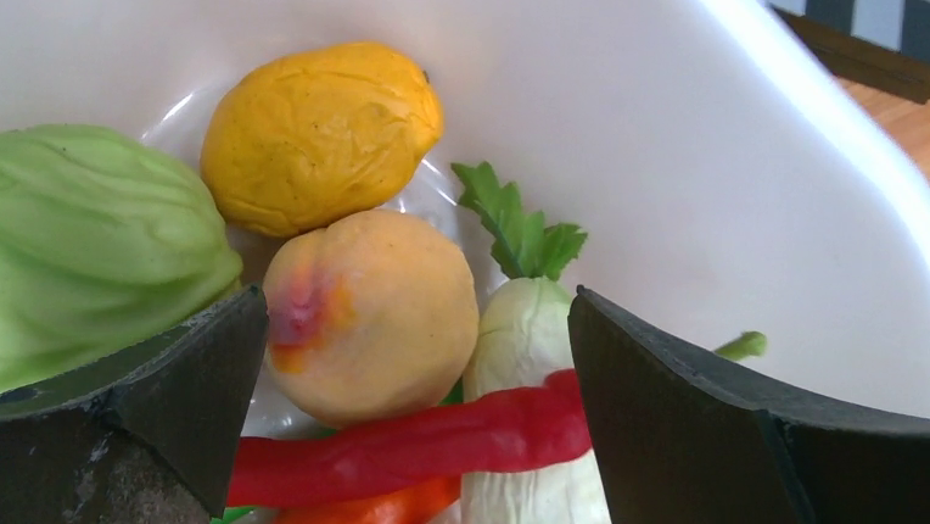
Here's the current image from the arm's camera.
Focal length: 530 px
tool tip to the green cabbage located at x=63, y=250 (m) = 0.09
